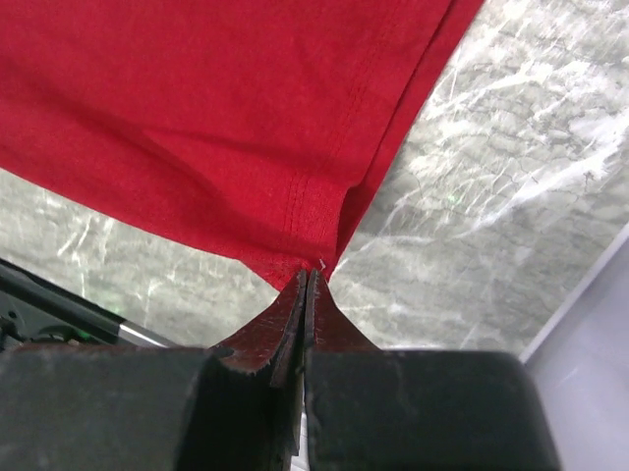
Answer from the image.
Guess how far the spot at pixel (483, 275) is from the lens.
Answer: Approx. 21.4 centimetres
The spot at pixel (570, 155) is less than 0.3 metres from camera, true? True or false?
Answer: True
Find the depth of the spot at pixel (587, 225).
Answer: Approx. 19.7 centimetres
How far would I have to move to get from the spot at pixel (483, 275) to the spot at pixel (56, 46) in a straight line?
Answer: Approx. 25.0 centimetres
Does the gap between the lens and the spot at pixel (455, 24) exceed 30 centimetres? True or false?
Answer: False
